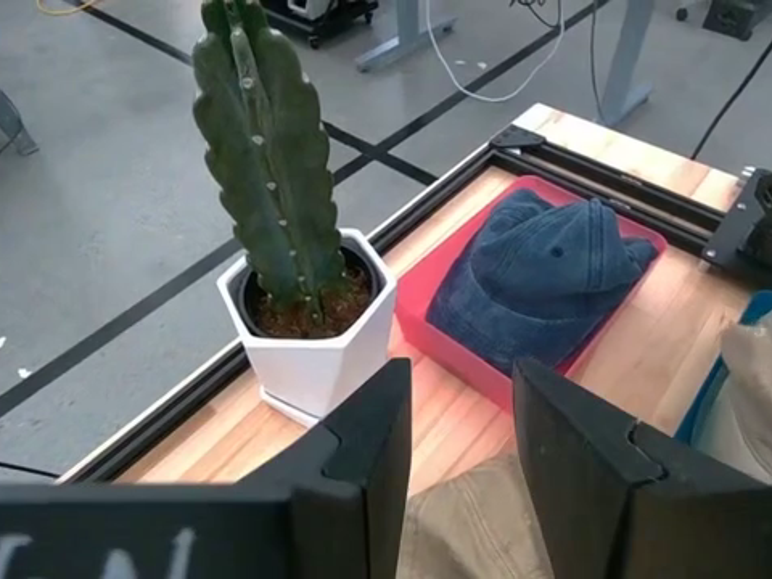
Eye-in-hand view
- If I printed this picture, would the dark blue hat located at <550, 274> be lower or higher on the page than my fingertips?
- In the picture, the dark blue hat located at <550, 274> appears higher than the fingertips.
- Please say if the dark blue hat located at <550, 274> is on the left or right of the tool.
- Right, as far as I can tell.
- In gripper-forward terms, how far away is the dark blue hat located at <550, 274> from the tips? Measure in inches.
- Looks like 13.6 inches.
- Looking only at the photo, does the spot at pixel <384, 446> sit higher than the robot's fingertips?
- No.
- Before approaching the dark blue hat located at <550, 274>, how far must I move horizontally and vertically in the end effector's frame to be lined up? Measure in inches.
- Go 4.2 inches to the right and 3.4 inches down.
